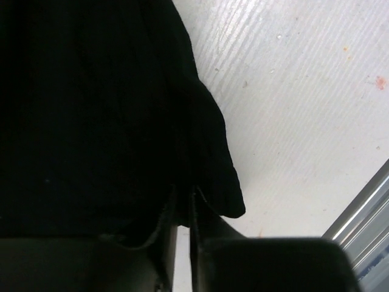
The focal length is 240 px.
Depth reading at the surface at (244, 146)?
147 mm.
How far would I have to move to get from the black cloth near (91, 109) to the surface at (97, 60) in a straight line?
25 mm.
Depth of the black cloth near (91, 109) from the viewer?
124 mm.
What's nearer the camera in this picture, the surface at (279, 208) or the surface at (93, 57)?
The surface at (93, 57).
Which is more close to camera, the surface at (250, 234) or the surface at (182, 131)?
The surface at (182, 131).
